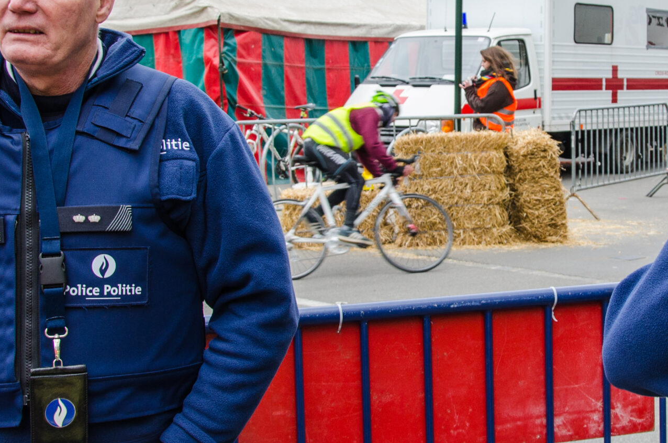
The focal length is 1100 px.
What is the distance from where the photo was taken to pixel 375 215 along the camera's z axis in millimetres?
10029

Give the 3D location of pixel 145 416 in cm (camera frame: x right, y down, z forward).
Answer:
(-34, 35, 204)

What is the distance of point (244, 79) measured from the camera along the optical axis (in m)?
18.3

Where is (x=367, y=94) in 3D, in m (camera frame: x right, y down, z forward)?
(0.45, -1.66, 14.57)

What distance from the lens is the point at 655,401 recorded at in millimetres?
3395

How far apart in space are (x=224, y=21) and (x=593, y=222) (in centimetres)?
765

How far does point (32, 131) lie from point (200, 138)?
0.30 m

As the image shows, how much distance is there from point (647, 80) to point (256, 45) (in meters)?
7.02

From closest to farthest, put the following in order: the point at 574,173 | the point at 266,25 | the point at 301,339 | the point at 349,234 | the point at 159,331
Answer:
the point at 159,331 < the point at 301,339 < the point at 349,234 < the point at 574,173 < the point at 266,25

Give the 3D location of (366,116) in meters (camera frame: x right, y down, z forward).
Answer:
(0.29, -0.91, 9.69)

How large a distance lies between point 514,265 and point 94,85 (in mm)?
8288

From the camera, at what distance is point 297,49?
63.3 feet

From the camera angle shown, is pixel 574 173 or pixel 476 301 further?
pixel 574 173

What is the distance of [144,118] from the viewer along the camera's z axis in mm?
2075

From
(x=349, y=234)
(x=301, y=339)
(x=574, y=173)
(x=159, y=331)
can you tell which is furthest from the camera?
(x=574, y=173)

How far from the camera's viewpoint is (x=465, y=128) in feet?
42.0

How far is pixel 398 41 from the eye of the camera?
16.0 meters

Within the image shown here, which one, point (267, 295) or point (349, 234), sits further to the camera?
point (349, 234)

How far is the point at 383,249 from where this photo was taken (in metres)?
9.95

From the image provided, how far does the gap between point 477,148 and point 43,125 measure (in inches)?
360

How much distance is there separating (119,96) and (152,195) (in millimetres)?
206

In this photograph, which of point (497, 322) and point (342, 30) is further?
point (342, 30)

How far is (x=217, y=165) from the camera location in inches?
82.6
